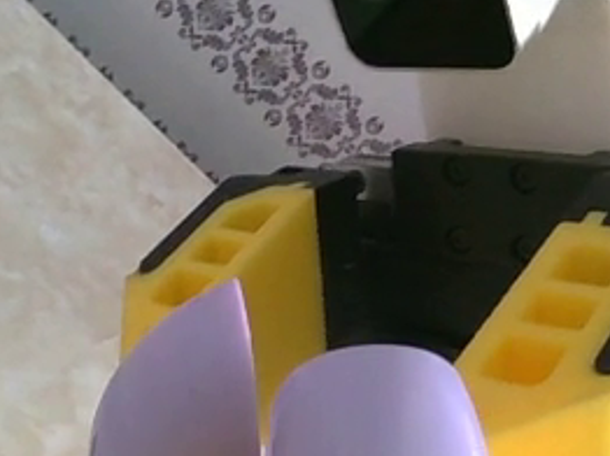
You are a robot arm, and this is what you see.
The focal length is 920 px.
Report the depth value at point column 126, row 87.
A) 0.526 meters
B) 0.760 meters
B
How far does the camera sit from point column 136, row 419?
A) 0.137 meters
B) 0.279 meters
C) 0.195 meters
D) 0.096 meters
D
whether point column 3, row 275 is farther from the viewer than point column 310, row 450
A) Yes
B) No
A
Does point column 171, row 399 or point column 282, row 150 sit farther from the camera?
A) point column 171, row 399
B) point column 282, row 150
B
